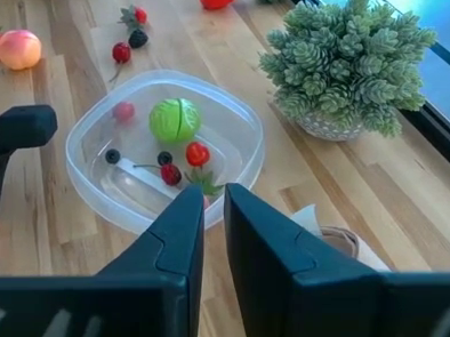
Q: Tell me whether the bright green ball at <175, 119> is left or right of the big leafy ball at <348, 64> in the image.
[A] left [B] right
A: A
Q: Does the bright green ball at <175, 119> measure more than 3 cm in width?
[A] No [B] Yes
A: B
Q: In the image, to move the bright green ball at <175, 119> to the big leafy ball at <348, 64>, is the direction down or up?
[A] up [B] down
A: A
